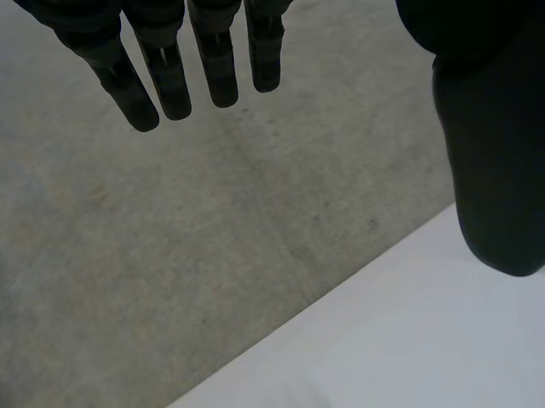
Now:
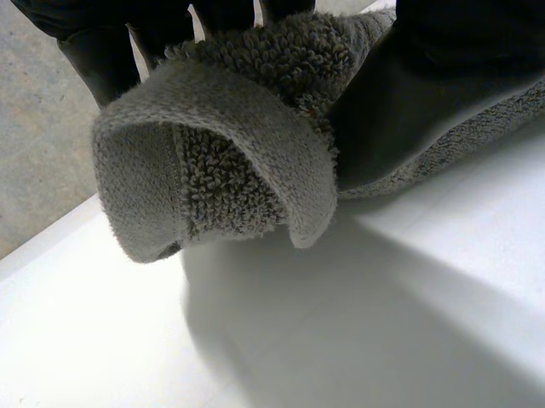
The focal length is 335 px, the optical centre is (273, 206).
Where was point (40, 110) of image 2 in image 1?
[153, 322]
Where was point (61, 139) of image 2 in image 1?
[165, 346]
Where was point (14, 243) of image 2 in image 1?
out of view
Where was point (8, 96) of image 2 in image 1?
[133, 312]
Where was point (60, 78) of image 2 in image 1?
[174, 296]
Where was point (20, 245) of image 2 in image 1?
out of view
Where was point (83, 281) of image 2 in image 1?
out of view
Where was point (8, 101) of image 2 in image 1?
[132, 316]
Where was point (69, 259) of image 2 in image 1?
out of view
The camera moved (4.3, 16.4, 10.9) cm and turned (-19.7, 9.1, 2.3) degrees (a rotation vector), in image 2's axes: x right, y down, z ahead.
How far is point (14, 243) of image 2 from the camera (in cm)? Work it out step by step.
Same point in image 1: out of view, so can't triangulate
Depth by eye ≈ 55.3 cm
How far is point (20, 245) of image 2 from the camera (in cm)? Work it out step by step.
Same point in image 1: out of view, so can't triangulate
Depth by eye ≈ 55.7 cm
